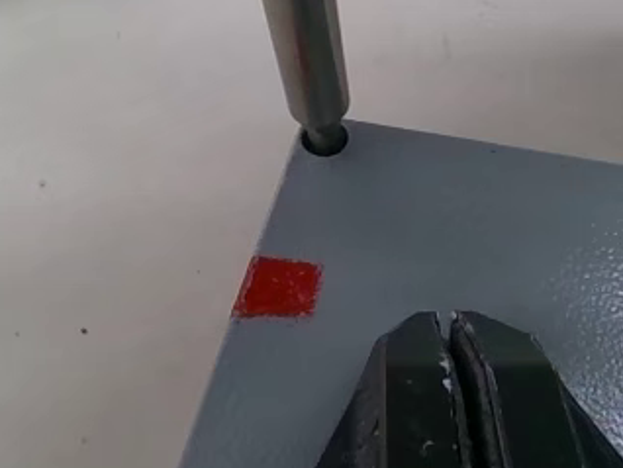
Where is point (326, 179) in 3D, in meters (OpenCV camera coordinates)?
(0.003, -0.008, 0.123)

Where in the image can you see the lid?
[527, 318]

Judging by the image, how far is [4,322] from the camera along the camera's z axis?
161 millimetres

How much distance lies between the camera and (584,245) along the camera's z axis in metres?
0.111

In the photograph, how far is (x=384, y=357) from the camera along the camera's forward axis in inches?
3.26

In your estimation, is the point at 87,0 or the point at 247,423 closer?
the point at 247,423

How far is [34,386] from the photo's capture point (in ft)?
0.498

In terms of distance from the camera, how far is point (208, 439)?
99 mm

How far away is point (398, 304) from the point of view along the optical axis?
4.26 inches

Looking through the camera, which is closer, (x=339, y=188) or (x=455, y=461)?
(x=455, y=461)

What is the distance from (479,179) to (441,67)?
3.18 inches

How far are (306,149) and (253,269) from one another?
2.4 cm

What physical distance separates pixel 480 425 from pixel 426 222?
0.161 feet

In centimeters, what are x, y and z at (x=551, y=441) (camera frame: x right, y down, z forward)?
(2.2, 1.9, 6.7)

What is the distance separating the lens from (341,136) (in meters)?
0.125

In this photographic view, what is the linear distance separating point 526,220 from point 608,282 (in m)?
0.016

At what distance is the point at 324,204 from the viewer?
120mm

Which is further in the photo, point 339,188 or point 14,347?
point 14,347
